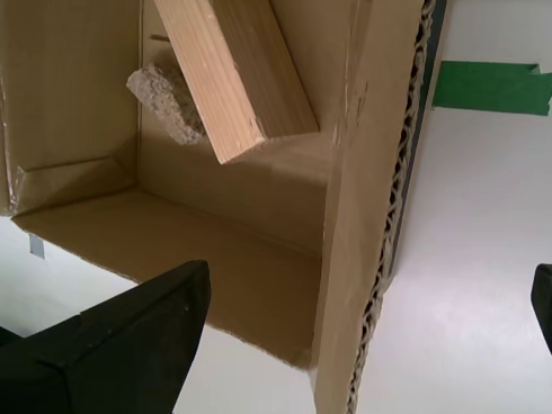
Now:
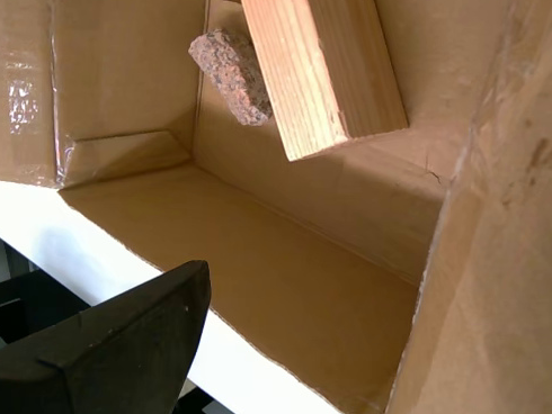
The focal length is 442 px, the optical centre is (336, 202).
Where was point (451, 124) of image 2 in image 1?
hidden
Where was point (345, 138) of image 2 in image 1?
[263, 139]
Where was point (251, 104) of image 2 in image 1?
[186, 124]
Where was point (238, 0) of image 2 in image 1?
[167, 38]
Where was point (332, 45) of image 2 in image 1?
[246, 67]
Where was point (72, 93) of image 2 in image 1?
[21, 128]
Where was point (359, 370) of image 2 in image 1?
[294, 328]
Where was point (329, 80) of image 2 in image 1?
[245, 93]
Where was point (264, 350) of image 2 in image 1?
[211, 322]
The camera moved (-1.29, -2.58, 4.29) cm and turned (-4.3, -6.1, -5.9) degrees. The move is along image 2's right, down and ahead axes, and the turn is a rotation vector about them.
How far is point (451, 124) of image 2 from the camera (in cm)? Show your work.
In image 1: hidden, so can't triangulate
Depth by eye: about 22.0 cm
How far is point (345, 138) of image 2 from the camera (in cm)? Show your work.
In image 1: (263, 139)
Lens distortion: small
Corrected for the turn = (263, 139) rotated by (4.3, 6.1, 5.9) degrees = (318, 101)
Disparity in y = 101 - 138 = -37 px
Pixels from centre = 101 - 202 = -101 px
Depth = (focal length * move down - pixels from centre * move ahead) / disparity = (442 * (-2.58) - (-101) * 4.29) / (-37) = (-1140.36 - (-433.29)) / (-37) = -707.07 / (-37) = 19.1 cm
